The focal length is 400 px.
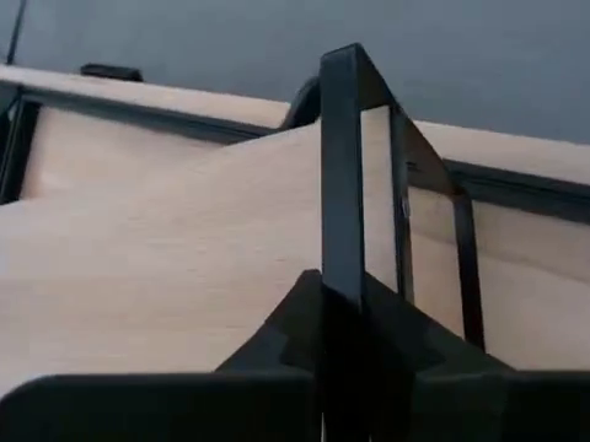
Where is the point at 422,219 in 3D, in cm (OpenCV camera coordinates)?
(8.5, -0.1, 26.5)

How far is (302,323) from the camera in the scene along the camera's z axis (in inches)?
2.88

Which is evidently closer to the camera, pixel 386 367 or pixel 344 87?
pixel 386 367

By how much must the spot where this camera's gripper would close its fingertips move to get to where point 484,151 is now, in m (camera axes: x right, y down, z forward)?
(0.115, -0.066, 0.156)

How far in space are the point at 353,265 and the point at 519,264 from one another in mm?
198

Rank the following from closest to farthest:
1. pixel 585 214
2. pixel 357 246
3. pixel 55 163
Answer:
1. pixel 357 246
2. pixel 585 214
3. pixel 55 163

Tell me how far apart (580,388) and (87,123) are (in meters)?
0.568

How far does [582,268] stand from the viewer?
8.85 inches

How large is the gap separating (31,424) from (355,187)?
0.075m

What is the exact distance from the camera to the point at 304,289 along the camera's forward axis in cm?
9.2

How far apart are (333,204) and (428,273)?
0.595ft

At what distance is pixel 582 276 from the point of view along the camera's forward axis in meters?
0.224

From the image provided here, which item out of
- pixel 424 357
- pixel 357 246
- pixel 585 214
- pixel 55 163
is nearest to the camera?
pixel 424 357

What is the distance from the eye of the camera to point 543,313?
230 millimetres

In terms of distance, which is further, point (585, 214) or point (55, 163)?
point (55, 163)

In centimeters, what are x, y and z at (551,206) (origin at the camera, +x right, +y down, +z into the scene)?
(15.6, -0.9, 23.8)

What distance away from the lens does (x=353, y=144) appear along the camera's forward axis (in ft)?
0.322

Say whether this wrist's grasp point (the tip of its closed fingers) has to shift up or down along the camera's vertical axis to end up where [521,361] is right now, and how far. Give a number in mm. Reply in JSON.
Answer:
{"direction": "down", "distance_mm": 65}

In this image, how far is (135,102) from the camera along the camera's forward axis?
457mm

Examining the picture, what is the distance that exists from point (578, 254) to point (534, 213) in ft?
0.111

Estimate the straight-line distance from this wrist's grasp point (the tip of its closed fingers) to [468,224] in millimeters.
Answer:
174

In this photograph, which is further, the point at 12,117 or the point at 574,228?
the point at 12,117

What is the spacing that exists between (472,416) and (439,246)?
8.96 inches

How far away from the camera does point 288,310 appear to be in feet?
0.260

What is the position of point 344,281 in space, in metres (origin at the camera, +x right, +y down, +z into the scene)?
(0.011, 0.014, 0.089)

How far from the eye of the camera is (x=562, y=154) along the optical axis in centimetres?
24.4

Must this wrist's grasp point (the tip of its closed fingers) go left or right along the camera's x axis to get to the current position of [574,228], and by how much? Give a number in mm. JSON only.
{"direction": "right", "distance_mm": 153}
